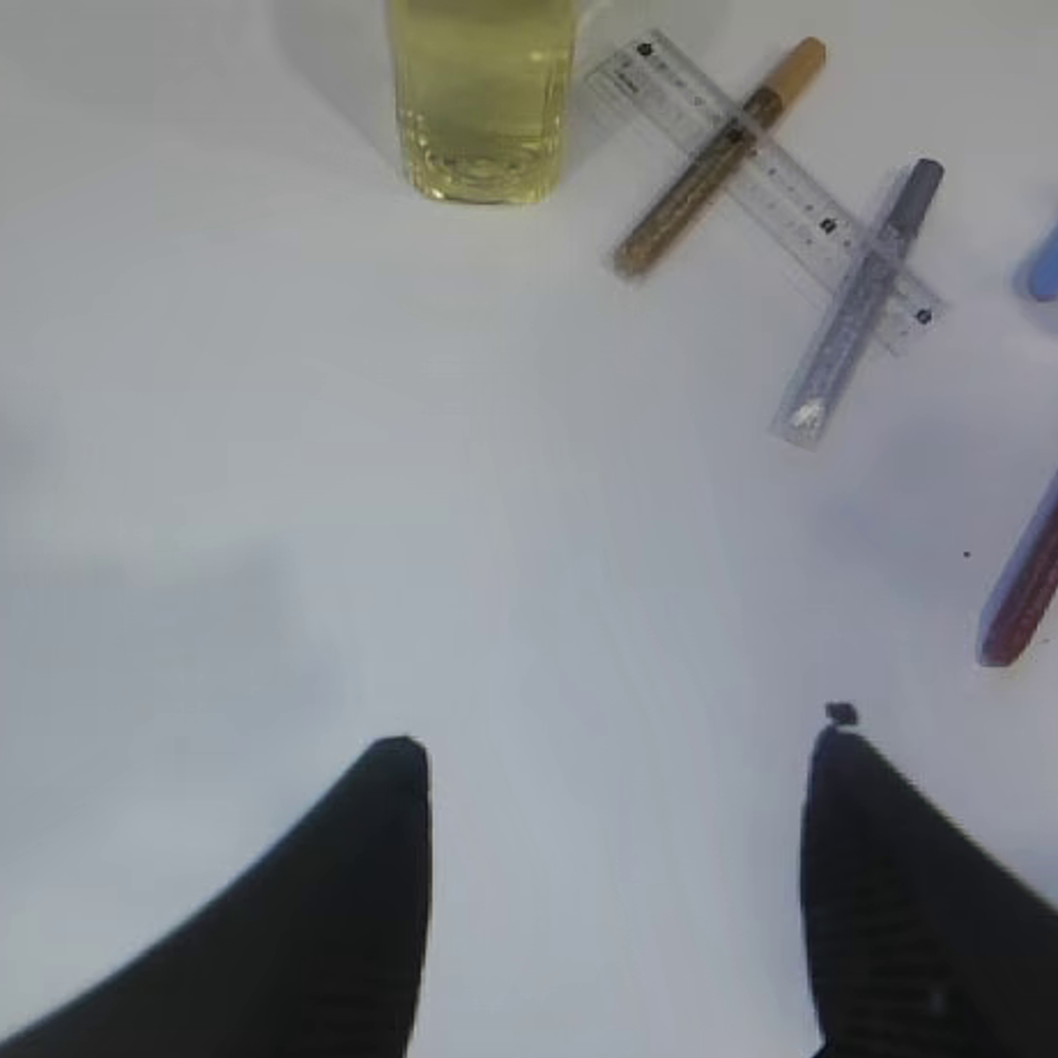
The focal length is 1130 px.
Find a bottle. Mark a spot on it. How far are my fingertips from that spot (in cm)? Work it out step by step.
Where the fingertips would meet: at (619, 813), depth ≈ 12.0 cm
Bottle: at (481, 63), depth ≈ 35.5 cm
Forward = object depth − fingertip depth = 35.5 − 12.0 = 23.5 cm
Right of the fingertips ≈ -3.8 cm
Down from the fingertips ≈ -17.3 cm
Distance = √(forward² + right² + down²) = √(23.5² + (-3.8)² + (-17.3)²) = 29.4 cm
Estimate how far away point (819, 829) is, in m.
0.110
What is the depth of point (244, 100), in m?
0.433
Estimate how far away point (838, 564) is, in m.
0.409
